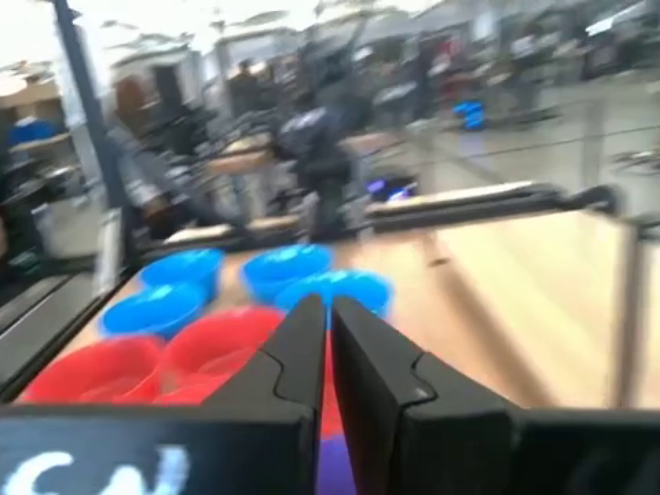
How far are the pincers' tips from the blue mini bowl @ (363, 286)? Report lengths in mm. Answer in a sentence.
From the fingertips, the distance to the blue mini bowl @ (363, 286) comes to 387 mm.
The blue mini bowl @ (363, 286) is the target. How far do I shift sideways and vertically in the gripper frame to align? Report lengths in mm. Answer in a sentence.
In the gripper's frame, pointing the fingers straight at the blue mini bowl @ (363, 286) calls for a shift of 72 mm right and 160 mm down.
